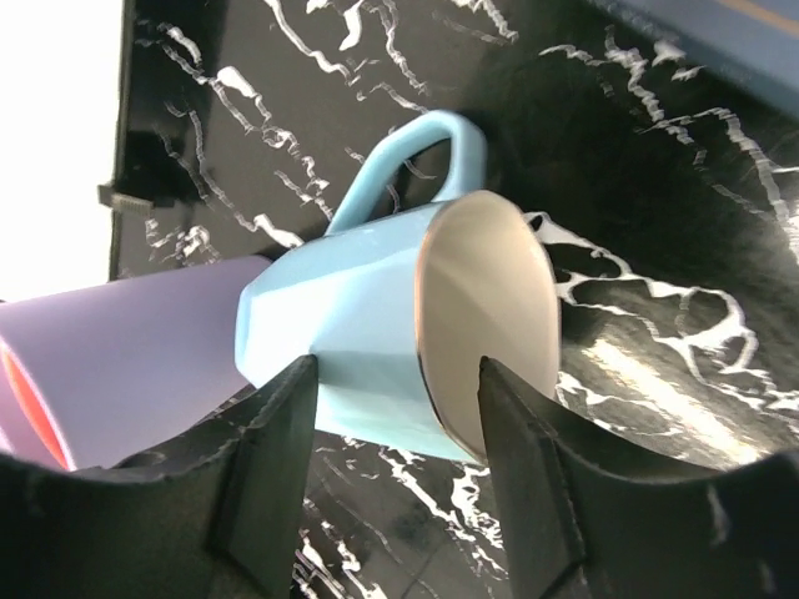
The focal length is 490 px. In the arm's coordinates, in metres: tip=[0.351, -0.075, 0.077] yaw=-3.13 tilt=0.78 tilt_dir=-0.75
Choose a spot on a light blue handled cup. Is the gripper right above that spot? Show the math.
Light blue handled cup: at (403, 298)
Going straight down, the gripper lands at: (398, 368)
Error right in the picture ~ 0.015 m
Error up in the picture ~ 0.032 m
Picture right, in the arm's axes = (cos(yaw), sin(yaw)) = (cos(-3.13), sin(-3.13)) = (-1.000, -0.012)
Picture up, in the arm's axes = (-sin(yaw), cos(yaw)) = (0.012, -1.000)
Move = error right * picture right + error up * picture up = 0.015 * (-1.000, -0.012) + 0.032 * (0.012, -1.000) = (-0.015, -0.032) m
New position = tip + move = (0.351, -0.075) + (-0.015, -0.032) = (0.336, -0.107) m
Distance to move = sqrt((-0.015)**2 + (-0.032)**2) = 0.035 m
Lined up (within 0.02 m)? 0.035 >= 0.02, so no
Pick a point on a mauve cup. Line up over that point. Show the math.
Mauve cup: at (115, 367)
Going straight down, the gripper lands at: (398, 368)
Error right in the picture ~ -0.106 m
Error up in the picture ~ -0.016 m
Picture right, in the arm's axes = (cos(yaw), sin(yaw)) = (cos(-3.13), sin(-3.13)) = (-1.000, -0.012)
Picture up, in the arm's axes = (-sin(yaw), cos(yaw)) = (0.012, -1.000)
Move = error right * picture right + error up * picture up = -0.106 * (-1.000, -0.012) + (-0.016) * (0.012, -1.000) = (0.106, 0.017) m
New position = tip + move = (0.351, -0.075) + (0.106, 0.017) = (0.457, -0.058) m
Distance to move = sqrt(0.106**2 + 0.017**2) = 0.107 m
Already lined up (within 0.02 m)? 0.107 >= 0.02, so no
